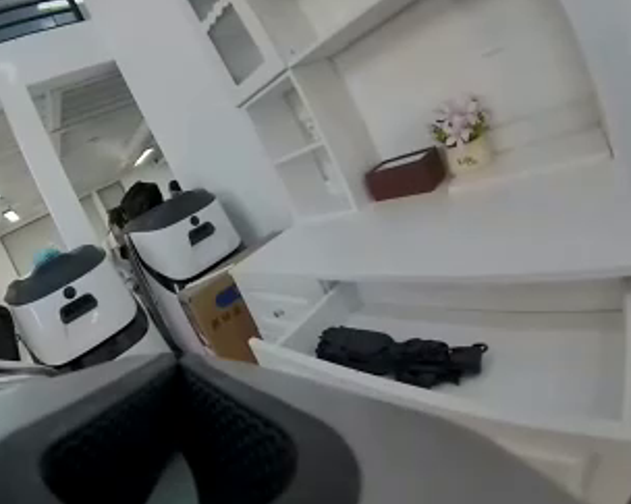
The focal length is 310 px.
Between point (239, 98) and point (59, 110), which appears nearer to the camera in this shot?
point (239, 98)

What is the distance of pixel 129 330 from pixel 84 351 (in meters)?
0.223

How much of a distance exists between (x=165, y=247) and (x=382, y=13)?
1.358 meters

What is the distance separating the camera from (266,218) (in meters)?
1.782

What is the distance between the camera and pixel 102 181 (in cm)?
374.6

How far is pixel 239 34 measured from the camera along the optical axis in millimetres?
892

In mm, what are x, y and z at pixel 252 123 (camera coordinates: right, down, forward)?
(-214, -481, 1104)

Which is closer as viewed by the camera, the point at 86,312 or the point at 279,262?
the point at 279,262

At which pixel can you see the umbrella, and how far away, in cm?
(399, 353), 54.4 cm

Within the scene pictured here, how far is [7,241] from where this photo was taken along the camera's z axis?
3391 millimetres

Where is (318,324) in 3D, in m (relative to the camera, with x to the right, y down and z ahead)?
(0.010, 0.161, 0.729)

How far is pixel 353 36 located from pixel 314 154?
0.518 meters

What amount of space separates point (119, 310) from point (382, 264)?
43.88 inches

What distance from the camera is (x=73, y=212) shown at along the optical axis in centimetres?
169.3

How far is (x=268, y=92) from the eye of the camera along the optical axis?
1024 millimetres

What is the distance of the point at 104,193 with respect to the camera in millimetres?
3854

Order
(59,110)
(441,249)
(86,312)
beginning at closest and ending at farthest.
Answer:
(441,249) → (86,312) → (59,110)

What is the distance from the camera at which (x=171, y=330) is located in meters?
1.667
